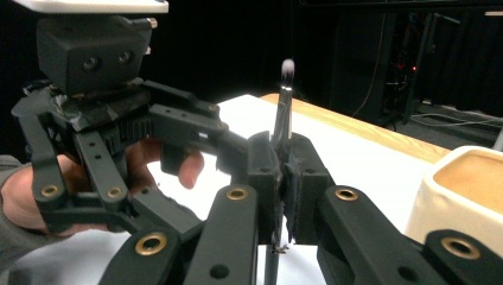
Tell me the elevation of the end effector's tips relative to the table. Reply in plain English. I'd estimate 17.3cm.
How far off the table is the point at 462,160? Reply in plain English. Its height is 10.3cm.
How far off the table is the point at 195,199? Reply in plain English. Its height is 0.0cm.
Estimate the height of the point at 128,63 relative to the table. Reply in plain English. It's 20.3cm up.
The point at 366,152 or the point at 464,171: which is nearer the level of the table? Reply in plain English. It's the point at 366,152.
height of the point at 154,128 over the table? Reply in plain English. It's 16.7cm up.
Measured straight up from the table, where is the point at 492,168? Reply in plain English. Its height is 9.9cm.
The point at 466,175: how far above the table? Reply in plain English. It's 8.6cm up.
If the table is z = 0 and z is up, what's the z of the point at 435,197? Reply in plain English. Its height is 10.6cm.
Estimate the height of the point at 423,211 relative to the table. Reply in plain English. It's 9.0cm up.
